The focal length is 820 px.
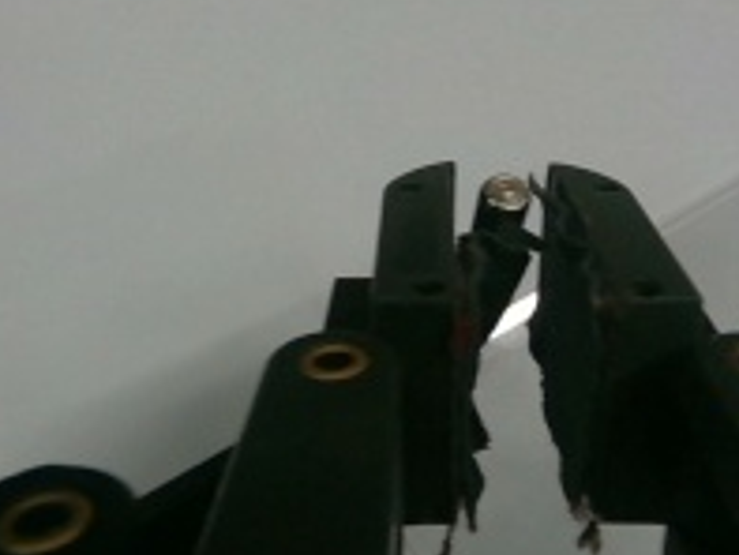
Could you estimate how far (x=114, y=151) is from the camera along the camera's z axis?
18.4 cm

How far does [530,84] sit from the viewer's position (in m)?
0.21

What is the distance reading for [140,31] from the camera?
0.21 metres

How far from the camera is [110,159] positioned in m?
0.18

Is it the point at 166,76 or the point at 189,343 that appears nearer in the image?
the point at 189,343

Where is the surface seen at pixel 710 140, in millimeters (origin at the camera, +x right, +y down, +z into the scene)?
(87, -35, 199)

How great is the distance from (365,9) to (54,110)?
85 millimetres

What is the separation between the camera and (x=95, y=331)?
158mm

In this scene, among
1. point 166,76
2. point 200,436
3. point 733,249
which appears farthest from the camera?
point 166,76

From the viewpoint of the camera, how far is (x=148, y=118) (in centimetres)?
19.1

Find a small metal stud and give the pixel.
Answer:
(508, 200)

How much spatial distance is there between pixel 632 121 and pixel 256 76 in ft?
0.31

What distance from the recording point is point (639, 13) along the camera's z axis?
22.8 centimetres

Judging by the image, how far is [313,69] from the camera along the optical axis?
8.04 inches

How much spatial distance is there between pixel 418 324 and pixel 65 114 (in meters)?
0.14

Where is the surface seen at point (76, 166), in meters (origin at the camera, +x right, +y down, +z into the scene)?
(-0.064, -0.024, 0.181)

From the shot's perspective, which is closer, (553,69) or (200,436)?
(200,436)

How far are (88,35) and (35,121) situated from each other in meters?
0.03
